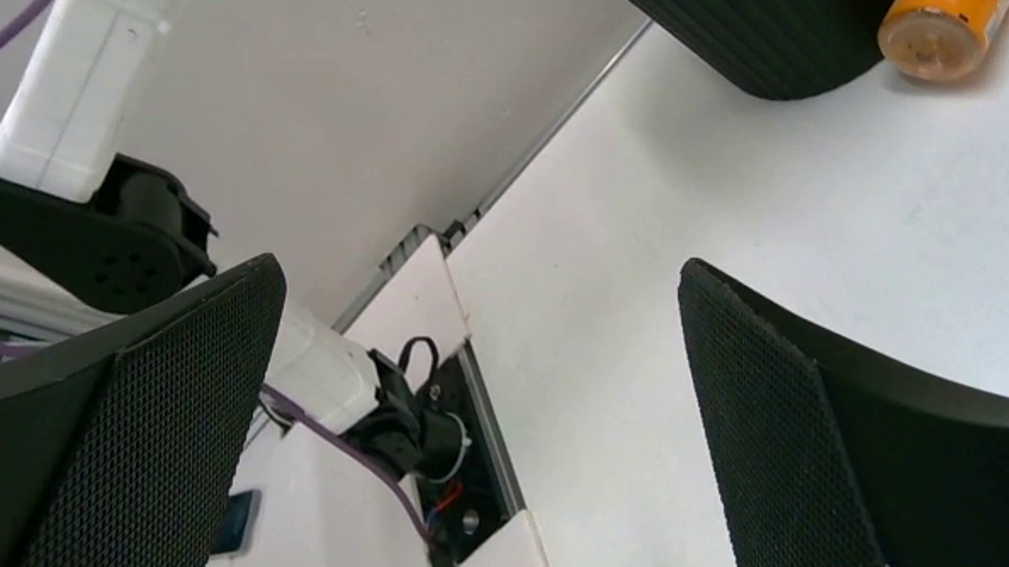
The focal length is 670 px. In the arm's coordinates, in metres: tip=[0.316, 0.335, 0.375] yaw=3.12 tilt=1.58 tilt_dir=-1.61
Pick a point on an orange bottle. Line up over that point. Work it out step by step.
Orange bottle: pixel (940, 26)
Going straight down, the gripper lands at: (983, 540)
Gap right in the image ≈ 0.108 m, after correcting for the viewing angle (in raw pixels, the point is left of the landing spot)
Gap up in the image ≈ 0.265 m
Image right, in the arm's axes = (cos(yaw), sin(yaw)) = (cos(3.12), sin(3.12)) = (-1.000, 0.022)
Image up, in the arm's axes = (-sin(yaw), cos(yaw)) = (-0.022, -1.000)
Move = gap right × image right + gap up × image up = 0.108 × (-1.000, 0.022) + 0.265 × (-0.022, -1.000) = (-0.114, -0.263) m
Goal = tip + move = (0.316, 0.335) + (-0.114, -0.263) = (0.202, 0.072) m
Distance to move = √((-0.114)² + (-0.263)²) = 0.287 m
Already lined up (within 0.02 m)? 0.287 ≥ 0.02, so no
